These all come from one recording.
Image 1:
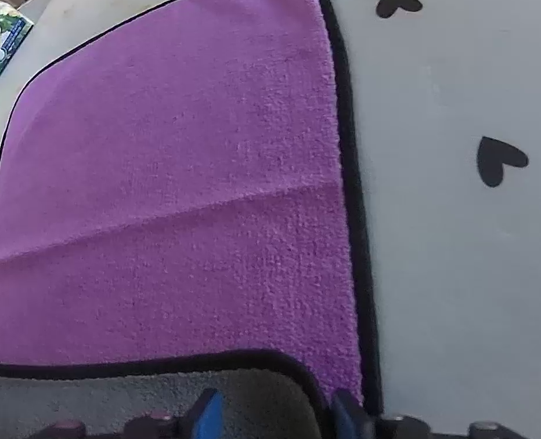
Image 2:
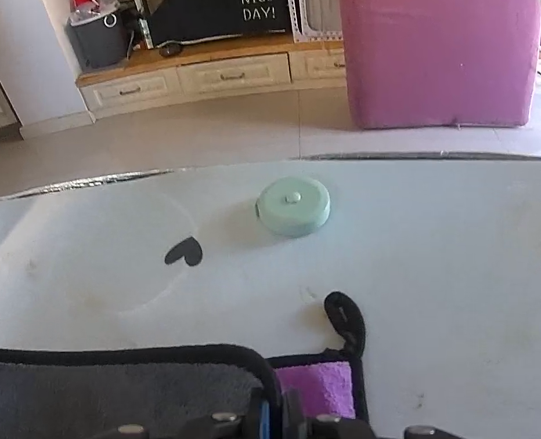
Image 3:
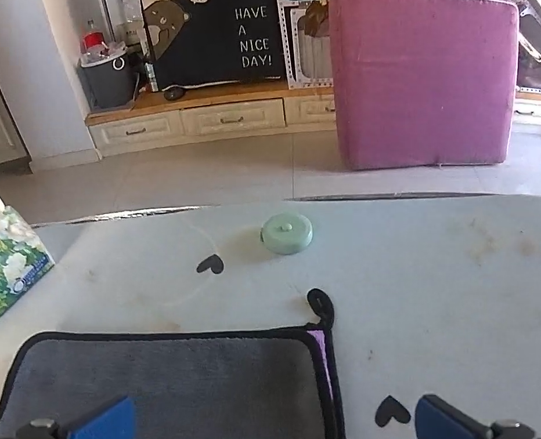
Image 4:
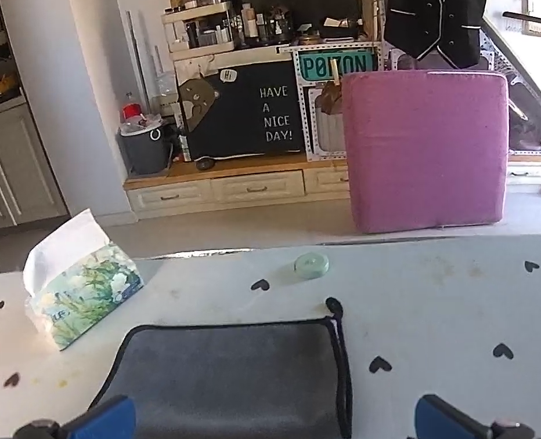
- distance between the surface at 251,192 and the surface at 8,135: 150 centimeters
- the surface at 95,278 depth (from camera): 60 centimeters
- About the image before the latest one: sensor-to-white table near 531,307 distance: 34 centimeters
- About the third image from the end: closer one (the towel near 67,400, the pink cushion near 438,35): the towel
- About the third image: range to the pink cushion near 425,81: 153 centimeters
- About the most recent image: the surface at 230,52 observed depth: 199 centimeters
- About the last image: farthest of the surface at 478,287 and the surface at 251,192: the surface at 251,192
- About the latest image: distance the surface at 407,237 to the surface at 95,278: 160 centimeters
